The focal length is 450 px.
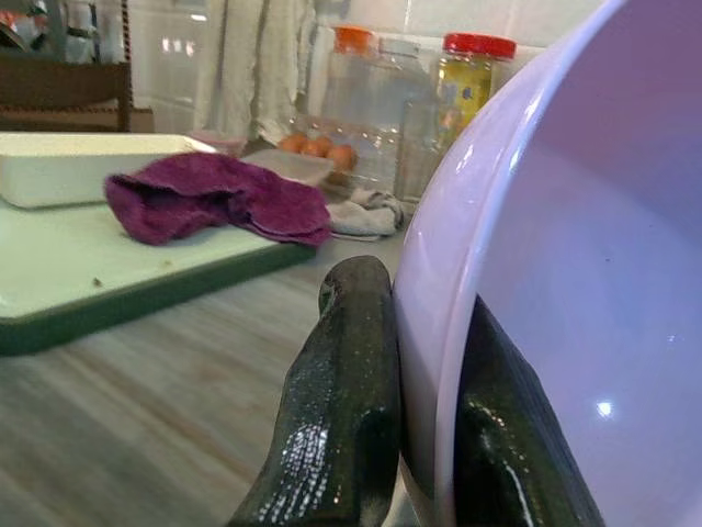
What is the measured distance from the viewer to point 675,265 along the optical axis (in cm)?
13.3

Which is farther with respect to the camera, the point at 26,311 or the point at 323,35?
the point at 323,35

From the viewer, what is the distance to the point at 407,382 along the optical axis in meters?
0.067

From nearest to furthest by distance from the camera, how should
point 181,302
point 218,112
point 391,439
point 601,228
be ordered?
point 391,439, point 601,228, point 181,302, point 218,112

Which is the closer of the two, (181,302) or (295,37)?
(181,302)

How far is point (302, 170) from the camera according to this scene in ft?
2.156

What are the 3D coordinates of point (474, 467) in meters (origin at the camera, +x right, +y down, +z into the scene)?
(0.015, 0.027, 0.056)

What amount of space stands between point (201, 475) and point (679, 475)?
183 millimetres

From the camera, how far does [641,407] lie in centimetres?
13.7

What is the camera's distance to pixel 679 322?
0.136 m

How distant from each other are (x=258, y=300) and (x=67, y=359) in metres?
0.136

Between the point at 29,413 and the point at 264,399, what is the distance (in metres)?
0.116

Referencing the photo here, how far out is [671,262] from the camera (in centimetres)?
13.3

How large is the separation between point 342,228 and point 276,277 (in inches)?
5.38

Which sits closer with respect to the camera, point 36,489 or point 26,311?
point 36,489

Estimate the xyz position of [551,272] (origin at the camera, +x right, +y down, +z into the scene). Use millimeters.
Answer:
(55, 4, 125)

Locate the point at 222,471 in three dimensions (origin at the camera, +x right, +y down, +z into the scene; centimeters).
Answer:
(-6.1, 10.0, 20.6)

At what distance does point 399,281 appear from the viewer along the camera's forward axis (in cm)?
7.8

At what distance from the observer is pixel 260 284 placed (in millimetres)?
382

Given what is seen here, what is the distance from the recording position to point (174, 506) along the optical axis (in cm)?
18.7

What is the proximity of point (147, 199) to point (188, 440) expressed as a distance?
0.235m

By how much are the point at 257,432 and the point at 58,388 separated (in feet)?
0.366

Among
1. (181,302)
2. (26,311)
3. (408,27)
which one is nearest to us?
(26,311)
